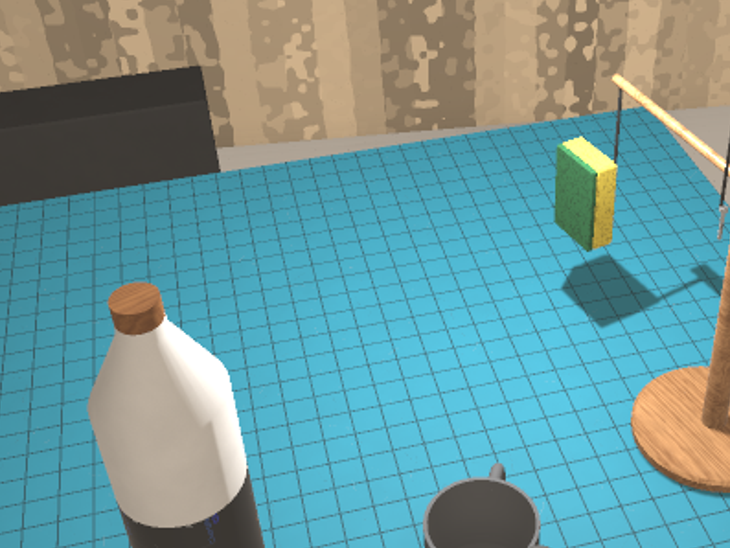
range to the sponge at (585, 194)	0.962 metres
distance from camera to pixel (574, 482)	0.917 metres
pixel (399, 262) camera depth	1.173 metres
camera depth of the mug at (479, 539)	0.871 metres
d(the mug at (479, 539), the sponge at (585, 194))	0.316 metres
